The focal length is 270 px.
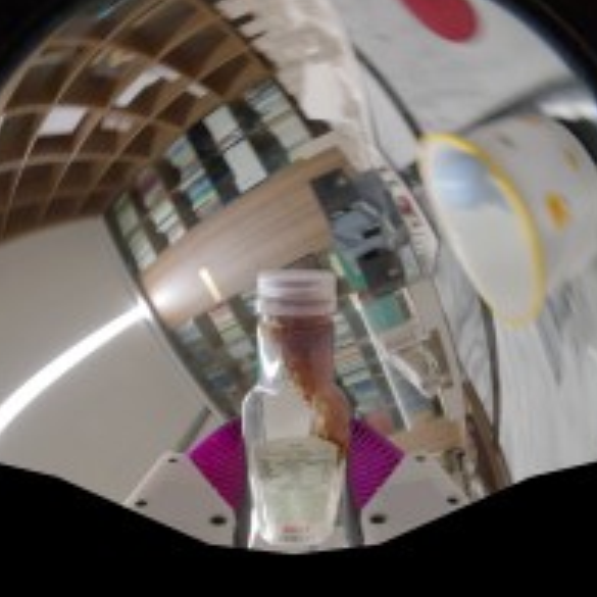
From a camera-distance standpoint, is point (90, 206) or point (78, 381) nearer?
point (78, 381)

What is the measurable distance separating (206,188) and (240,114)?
2.636 ft

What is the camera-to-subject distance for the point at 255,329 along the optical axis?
2.670 meters

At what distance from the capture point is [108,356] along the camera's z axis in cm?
222.9

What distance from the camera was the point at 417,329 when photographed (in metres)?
0.842

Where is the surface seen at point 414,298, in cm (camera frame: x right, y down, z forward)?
(35.9, -0.3, 77.4)

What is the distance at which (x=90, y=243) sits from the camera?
7.999 ft

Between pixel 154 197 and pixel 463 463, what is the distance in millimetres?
4222

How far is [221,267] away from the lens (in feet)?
8.156

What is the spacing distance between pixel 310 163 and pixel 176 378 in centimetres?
276.5

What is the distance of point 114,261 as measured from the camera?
2721 millimetres

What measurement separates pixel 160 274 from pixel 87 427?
71.80 inches

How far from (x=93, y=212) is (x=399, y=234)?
345.7 centimetres

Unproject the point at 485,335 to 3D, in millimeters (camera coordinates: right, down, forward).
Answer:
(340, 62, 395)

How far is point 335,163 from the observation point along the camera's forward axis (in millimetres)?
1982

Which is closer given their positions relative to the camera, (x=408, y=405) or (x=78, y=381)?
(x=78, y=381)

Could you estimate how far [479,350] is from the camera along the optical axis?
0.462 metres

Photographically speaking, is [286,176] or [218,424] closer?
[286,176]

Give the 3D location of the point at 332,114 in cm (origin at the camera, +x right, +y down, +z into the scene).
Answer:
(9.1, -49.1, 58.4)

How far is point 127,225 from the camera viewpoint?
2.557m

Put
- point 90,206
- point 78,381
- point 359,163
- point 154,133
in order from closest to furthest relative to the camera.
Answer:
point 359,163, point 78,381, point 154,133, point 90,206

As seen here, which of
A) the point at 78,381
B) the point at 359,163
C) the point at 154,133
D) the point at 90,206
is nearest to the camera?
the point at 359,163

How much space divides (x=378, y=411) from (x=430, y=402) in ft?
1.995
